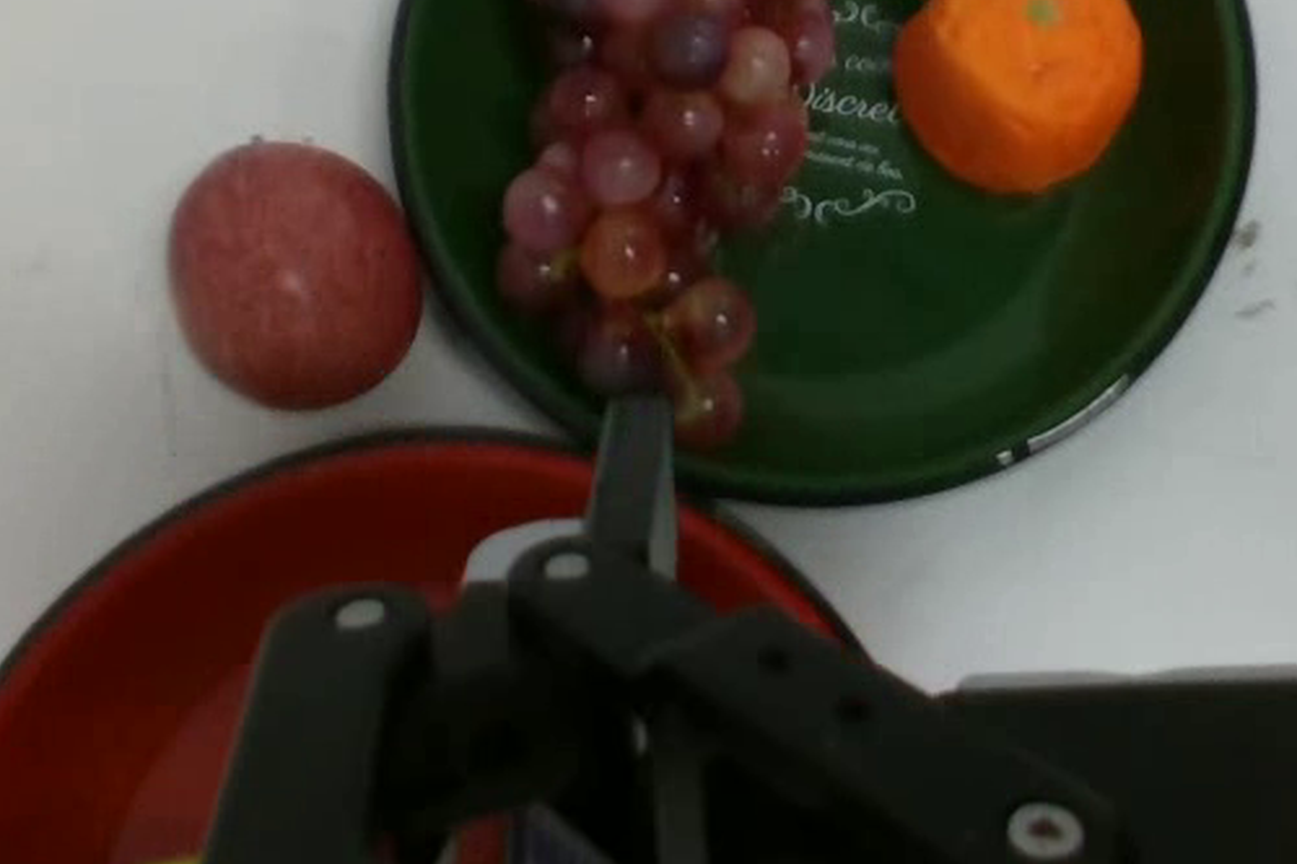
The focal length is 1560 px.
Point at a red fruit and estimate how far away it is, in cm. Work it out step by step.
Location: (299, 273)
Edges: (297, 144), (297, 411)
Size in the image = 411 − 144 = 267 px
True size ≈ 6.5 cm
Depth = focal length × true size / size in the image = 1560 × 6.5 / 267 = 38.0 cm
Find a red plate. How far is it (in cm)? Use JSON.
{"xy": [164, 668], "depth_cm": 38.4}
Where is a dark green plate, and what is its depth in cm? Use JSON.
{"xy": [1018, 330], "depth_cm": 41.2}
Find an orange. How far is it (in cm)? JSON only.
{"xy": [1018, 58], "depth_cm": 38.5}
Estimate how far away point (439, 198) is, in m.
0.398
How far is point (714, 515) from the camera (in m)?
0.374
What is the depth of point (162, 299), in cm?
42.4
